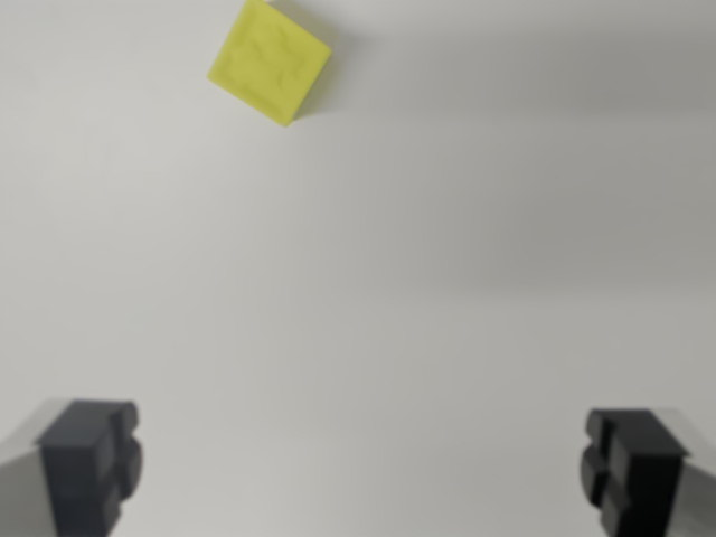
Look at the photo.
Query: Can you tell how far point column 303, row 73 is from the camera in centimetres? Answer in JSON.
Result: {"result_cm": 33.6}
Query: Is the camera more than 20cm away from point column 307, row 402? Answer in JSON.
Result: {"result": true}
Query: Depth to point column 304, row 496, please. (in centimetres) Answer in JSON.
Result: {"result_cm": 49.9}
